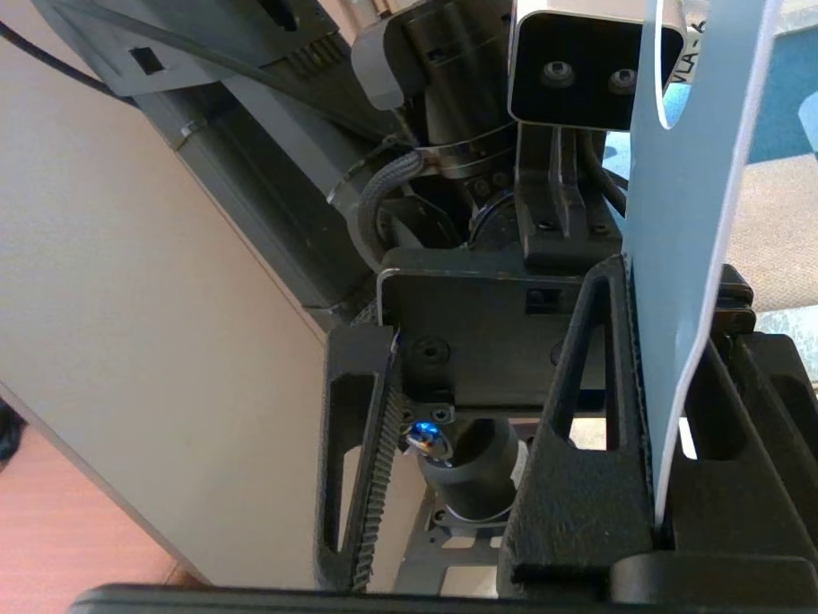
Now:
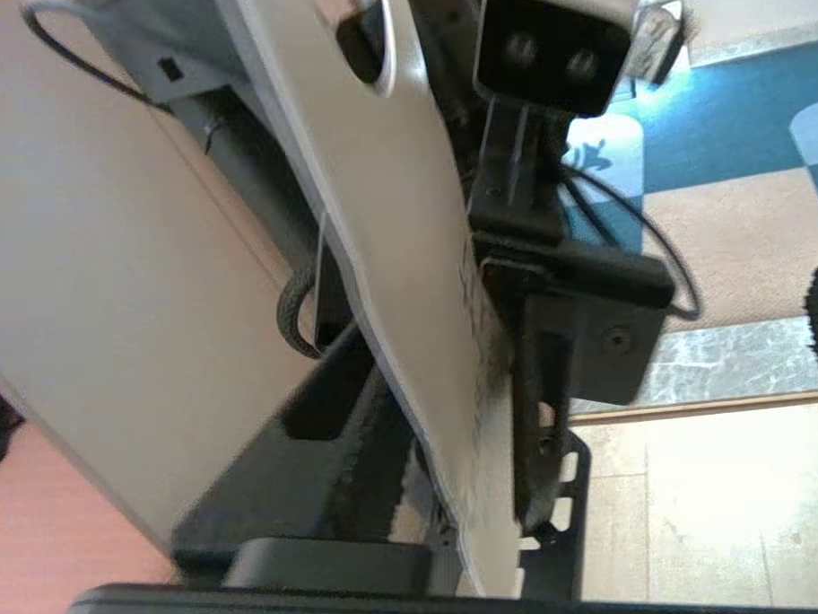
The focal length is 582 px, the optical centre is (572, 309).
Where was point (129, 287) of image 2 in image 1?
[127, 284]
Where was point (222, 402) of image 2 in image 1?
[223, 396]
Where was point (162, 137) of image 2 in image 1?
[157, 134]
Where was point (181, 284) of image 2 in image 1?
[179, 280]
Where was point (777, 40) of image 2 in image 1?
[786, 22]
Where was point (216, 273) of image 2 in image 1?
[214, 268]
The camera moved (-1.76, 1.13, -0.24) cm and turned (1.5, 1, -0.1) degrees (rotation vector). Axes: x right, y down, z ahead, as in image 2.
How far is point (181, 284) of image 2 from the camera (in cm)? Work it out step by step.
Match in image 1: (179, 280)
Lens distortion: small
With the camera's turn undone = (179, 280) rotated by (-1.5, -1, 0.1) degrees = (164, 294)
Parallax in x = 164 - 181 = -17 px
Pixels from centre = 164 - 572 = -408 px
Depth = (focal length * move right - pixels from centre * move ahead) / parallax = (582 * (-1.76) - (-408) * (-0.24)) / (-17) = (-1024.32 - 97.92) / (-17) = -1122.24 / (-17) = 66.0 cm
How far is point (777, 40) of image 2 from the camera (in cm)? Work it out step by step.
Match in image 1: (786, 22)
Lens distortion: small
With the camera's turn undone = (786, 22) rotated by (-1.5, -1, 0.1) degrees = (772, 43)
Parallax in x = 772 - 777 = -5 px, too small to triangulate
Estimated depth: about 262.5 cm
